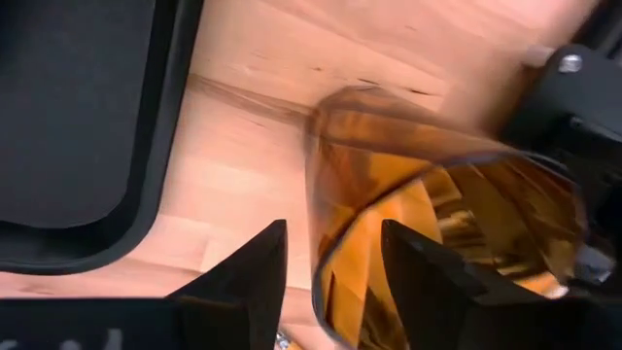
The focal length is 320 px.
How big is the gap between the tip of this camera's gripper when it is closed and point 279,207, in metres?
0.109

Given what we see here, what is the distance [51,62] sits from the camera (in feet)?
0.503

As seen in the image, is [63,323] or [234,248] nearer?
[63,323]

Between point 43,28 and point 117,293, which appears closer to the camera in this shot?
point 43,28

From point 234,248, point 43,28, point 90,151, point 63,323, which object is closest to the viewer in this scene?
point 63,323

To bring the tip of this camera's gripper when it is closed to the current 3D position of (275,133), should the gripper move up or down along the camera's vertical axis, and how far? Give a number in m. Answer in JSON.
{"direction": "up", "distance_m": 0.045}

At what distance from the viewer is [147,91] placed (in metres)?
0.164

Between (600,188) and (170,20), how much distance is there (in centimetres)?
21.9

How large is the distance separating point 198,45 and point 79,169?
102 mm

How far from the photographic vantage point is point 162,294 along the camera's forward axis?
0.239 m

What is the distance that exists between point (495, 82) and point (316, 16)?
11.6 cm

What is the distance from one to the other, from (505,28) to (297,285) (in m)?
0.221

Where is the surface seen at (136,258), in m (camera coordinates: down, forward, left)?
(0.056, 0.219, 0.121)

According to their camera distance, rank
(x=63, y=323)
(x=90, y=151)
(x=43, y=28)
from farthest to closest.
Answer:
(x=90, y=151) > (x=43, y=28) > (x=63, y=323)

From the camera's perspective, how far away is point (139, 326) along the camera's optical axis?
36 millimetres

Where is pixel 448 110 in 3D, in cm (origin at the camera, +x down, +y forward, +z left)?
(-4.2, 19.5, -8.6)

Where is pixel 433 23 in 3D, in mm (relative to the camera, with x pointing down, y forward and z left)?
(-83, 169, -67)

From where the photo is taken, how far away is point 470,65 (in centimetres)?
18.3

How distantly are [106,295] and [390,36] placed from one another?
0.262m

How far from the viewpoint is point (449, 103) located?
193mm

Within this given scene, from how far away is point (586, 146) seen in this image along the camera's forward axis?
6.23 inches

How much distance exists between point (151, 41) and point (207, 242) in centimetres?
13.1

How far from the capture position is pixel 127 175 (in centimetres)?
18.7

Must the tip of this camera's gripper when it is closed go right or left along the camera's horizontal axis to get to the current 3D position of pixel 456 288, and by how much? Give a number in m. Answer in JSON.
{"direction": "right", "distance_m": 0.020}

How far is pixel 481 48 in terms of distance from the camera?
0.179m

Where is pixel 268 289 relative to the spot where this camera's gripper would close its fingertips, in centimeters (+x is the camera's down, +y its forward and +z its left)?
(0.7, -3.6, 2.0)

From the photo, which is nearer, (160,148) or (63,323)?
(63,323)
